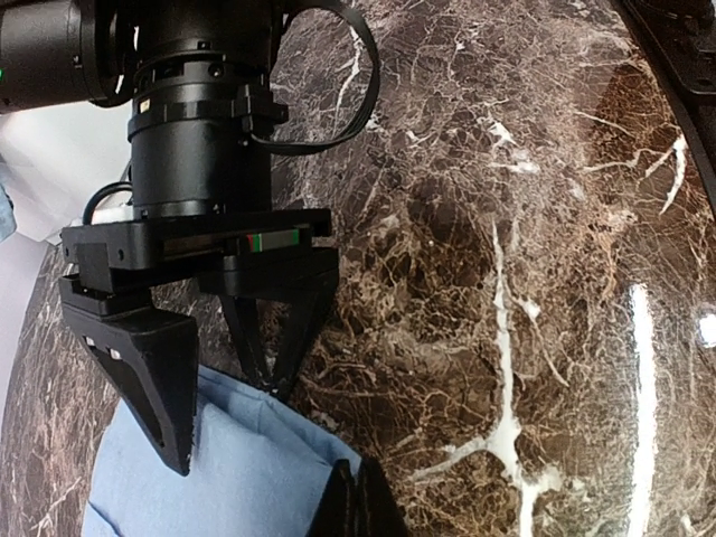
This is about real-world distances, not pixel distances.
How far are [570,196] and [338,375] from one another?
145 mm

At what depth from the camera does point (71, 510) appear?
0.23 metres

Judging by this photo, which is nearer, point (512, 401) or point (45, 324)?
point (512, 401)

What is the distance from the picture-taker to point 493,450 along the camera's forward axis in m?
0.14

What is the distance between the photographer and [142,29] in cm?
11.0

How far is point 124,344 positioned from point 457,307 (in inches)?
5.38

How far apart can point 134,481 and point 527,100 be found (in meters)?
0.34

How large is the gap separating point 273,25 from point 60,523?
0.42 meters

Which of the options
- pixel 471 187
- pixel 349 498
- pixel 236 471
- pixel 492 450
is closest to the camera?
pixel 349 498

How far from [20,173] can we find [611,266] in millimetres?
458

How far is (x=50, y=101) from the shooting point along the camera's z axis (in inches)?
4.31

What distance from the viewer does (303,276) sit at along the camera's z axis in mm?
149

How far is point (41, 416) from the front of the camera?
0.977 ft

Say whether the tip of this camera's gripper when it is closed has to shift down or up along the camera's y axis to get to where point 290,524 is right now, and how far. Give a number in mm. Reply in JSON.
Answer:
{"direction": "down", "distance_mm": 57}

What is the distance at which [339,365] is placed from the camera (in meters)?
0.18

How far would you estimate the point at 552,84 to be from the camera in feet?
0.64

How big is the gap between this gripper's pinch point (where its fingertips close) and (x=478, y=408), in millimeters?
77

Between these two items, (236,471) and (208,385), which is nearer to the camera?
(236,471)

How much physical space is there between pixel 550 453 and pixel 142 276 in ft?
0.54

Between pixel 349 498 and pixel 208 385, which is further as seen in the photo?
pixel 208 385

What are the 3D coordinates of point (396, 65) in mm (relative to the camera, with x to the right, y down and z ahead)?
(36, -154, 259)

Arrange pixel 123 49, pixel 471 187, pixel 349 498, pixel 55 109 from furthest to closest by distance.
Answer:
pixel 55 109, pixel 471 187, pixel 123 49, pixel 349 498

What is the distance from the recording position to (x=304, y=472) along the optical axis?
0.493 ft

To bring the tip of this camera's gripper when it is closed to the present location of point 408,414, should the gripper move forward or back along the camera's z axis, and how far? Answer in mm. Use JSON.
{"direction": "forward", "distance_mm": 68}

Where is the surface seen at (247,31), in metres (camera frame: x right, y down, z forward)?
(-0.036, -0.085, 0.116)

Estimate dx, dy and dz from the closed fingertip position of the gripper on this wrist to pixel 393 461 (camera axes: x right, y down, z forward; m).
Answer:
(0.017, 0.031, 0.062)

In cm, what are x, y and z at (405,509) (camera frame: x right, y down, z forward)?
(2.5, 10.4, 14.3)
